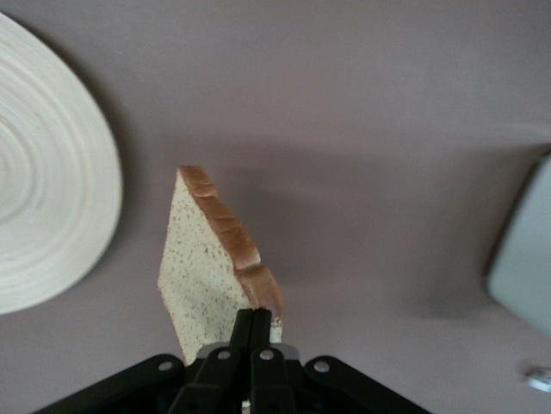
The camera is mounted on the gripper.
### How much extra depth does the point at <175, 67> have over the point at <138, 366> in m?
Roughly 0.220 m.

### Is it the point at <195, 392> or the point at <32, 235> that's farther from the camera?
The farther one is the point at <32, 235>.

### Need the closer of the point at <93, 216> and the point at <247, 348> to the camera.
Should be the point at <247, 348>.

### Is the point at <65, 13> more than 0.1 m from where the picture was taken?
yes

